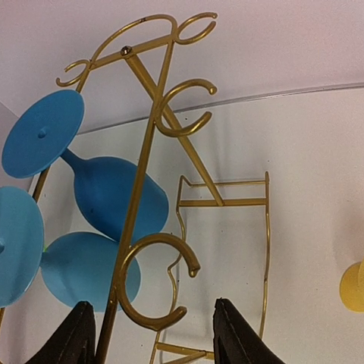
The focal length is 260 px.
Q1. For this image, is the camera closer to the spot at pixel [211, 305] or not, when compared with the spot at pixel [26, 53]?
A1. Yes

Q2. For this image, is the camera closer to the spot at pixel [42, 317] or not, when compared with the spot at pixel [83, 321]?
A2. No

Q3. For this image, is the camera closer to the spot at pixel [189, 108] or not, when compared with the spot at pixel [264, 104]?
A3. No

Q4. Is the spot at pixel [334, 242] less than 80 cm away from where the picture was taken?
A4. Yes

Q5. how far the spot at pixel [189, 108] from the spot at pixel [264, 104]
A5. 17.9 cm

